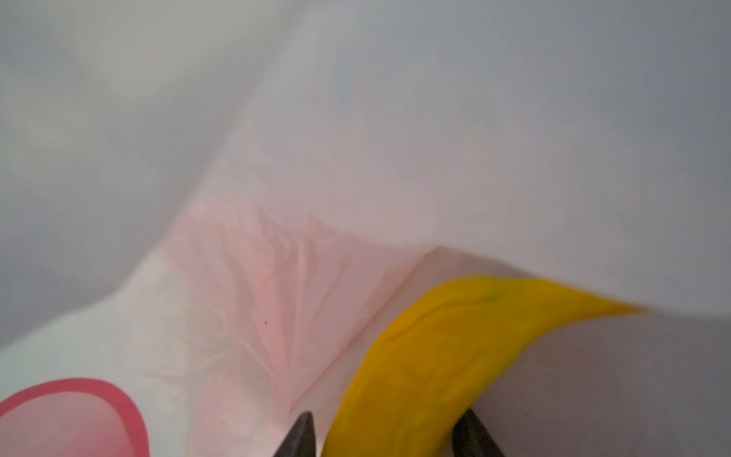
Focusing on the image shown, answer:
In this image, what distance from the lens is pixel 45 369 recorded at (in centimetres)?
19.9

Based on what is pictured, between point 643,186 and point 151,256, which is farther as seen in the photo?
point 151,256

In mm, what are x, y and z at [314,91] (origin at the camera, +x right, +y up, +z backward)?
(-19, 49, -129)

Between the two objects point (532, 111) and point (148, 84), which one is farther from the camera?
point (148, 84)

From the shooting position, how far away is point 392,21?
0.381ft

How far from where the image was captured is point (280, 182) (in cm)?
13.3

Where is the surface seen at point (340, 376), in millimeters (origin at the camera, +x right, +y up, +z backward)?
(-8, -47, -111)

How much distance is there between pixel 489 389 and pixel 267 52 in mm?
142

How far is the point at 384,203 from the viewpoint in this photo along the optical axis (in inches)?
4.45

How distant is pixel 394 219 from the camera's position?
0.364 feet

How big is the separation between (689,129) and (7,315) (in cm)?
35.0

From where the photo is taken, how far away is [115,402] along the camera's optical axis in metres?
0.160

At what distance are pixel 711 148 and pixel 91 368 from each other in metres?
0.266

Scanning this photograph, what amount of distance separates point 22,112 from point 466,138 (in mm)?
288

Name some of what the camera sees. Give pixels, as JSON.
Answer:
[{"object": "toy banana", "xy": [437, 353]}]

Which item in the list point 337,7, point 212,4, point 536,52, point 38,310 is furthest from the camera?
point 38,310

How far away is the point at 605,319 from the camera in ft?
0.265

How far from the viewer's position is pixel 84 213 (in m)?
0.191
